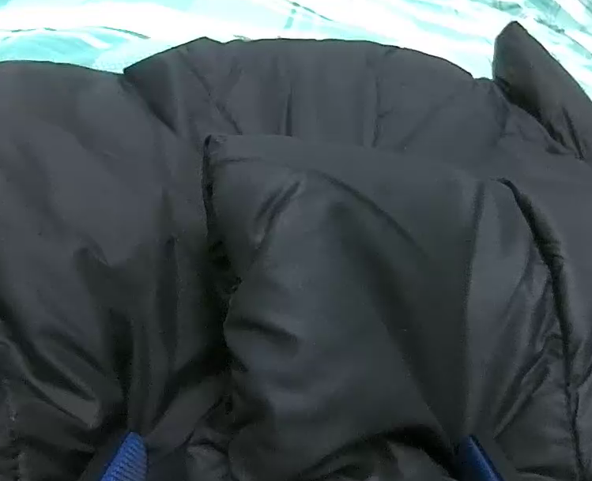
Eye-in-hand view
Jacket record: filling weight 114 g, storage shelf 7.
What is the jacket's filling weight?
114 g
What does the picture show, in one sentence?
A dark, padded garment, likely a puffy jacket, lies on a pale green and white patterned fabric, with two blue gripper tips at the bottom edge.
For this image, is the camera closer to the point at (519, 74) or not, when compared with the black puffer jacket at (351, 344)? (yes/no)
no
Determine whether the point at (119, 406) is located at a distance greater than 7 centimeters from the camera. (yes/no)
yes
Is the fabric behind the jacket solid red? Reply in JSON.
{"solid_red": false, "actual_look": "pale green and white, patterned"}
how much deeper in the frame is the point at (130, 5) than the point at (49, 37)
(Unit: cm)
8 centimeters
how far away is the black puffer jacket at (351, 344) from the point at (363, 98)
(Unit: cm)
12 centimeters
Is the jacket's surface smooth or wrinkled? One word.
Wrinkled
